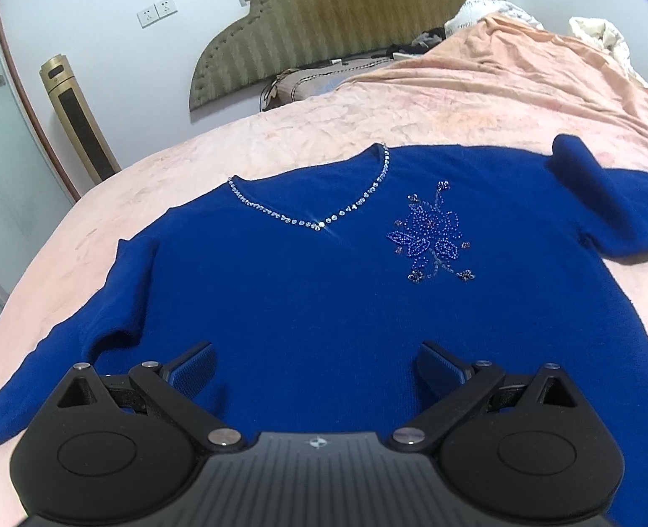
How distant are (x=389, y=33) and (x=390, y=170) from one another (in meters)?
1.47

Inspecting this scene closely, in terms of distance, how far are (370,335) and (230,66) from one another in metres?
1.42

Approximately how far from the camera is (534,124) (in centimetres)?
29.9

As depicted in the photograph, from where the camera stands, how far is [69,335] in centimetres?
22.2

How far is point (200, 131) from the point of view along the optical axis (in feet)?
4.32

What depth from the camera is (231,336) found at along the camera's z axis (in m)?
0.19

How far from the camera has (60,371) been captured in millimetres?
190

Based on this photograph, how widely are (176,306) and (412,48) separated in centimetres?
121.6

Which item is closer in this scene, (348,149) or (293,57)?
(348,149)

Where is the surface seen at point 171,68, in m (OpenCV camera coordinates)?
(-0.681, -0.886, 1.090)

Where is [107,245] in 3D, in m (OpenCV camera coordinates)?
(-0.275, -0.024, 0.329)

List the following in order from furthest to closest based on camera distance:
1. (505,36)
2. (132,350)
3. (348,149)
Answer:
(505,36)
(348,149)
(132,350)

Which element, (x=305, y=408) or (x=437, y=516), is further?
(x=305, y=408)

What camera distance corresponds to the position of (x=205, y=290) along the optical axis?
225 mm

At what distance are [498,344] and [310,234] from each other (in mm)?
161

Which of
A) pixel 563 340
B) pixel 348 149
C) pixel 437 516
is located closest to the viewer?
pixel 437 516

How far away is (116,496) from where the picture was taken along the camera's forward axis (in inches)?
1.34

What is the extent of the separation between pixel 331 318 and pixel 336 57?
149.1 cm

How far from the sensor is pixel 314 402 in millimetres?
151

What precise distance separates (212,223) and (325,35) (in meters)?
1.37

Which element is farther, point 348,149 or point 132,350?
point 348,149

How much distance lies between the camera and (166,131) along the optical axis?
1255 mm

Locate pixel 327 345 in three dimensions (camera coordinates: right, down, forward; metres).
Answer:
(0.002, 0.046, 0.172)
